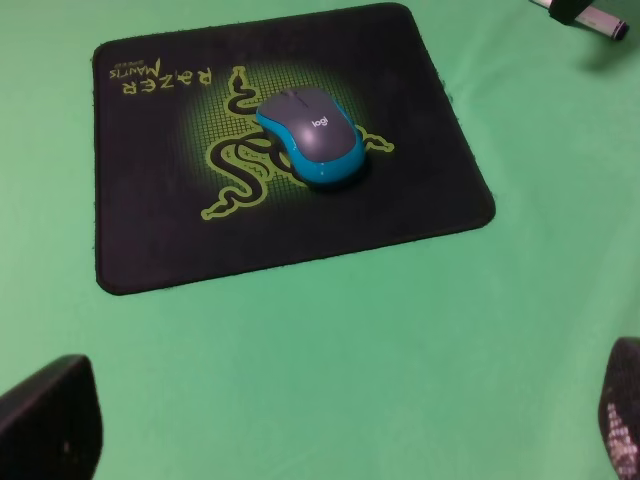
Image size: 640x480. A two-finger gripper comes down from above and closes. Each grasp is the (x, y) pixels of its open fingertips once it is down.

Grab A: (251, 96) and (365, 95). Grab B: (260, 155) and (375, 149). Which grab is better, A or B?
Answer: B

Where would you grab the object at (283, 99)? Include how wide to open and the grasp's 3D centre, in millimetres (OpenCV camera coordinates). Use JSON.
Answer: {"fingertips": [[250, 142], [370, 138]], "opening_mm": 89, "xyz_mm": [-11, -76, 448]}

